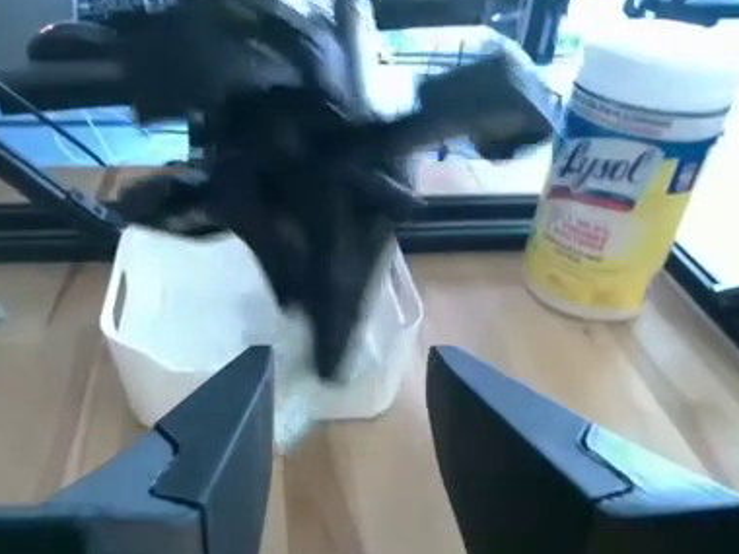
how far is the white bin @ column 191, row 310 in front of gripper along the direction its pointing
No need to be exact. -> Approximately 36cm.
Please report the left/right offset of the white bin @ column 191, row 310 from the gripper. No need to be exact. -> I'd say 10cm to the left.
